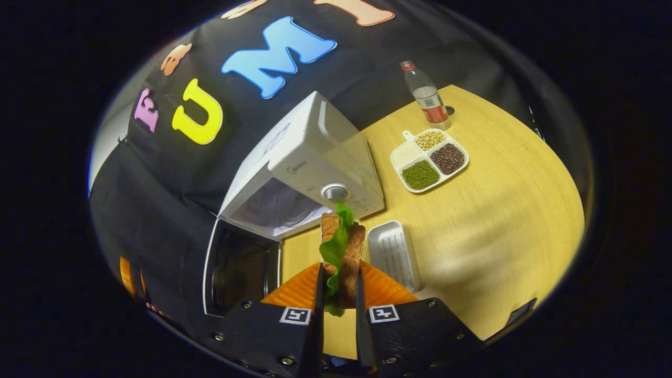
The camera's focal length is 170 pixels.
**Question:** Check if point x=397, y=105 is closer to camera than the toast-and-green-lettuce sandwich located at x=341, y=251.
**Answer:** Nope

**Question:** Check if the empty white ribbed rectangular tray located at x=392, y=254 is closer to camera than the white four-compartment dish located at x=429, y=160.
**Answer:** Yep

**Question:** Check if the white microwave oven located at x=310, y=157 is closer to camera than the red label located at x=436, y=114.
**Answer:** Yep

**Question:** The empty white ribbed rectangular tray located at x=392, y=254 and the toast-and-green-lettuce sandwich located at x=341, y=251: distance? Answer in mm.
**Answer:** Approx. 190 mm

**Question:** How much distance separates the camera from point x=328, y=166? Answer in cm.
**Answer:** Approx. 23.2 cm

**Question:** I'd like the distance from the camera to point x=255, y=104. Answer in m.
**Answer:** Approx. 0.469 m

